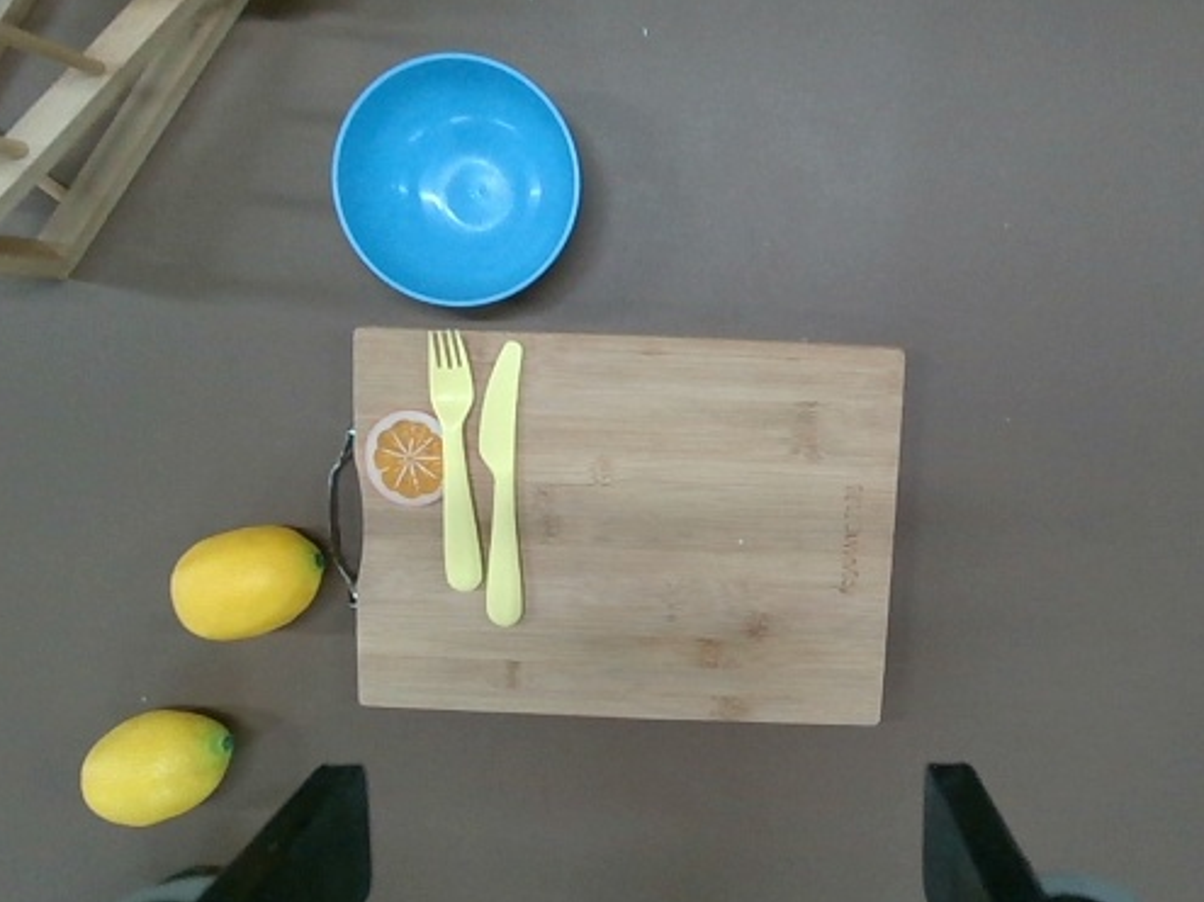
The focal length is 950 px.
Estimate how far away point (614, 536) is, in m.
0.58
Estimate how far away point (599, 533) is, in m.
0.58
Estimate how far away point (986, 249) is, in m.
0.57
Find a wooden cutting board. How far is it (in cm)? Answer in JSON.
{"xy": [709, 480], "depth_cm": 57.2}
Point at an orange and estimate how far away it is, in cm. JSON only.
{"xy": [404, 441], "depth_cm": 56.4}
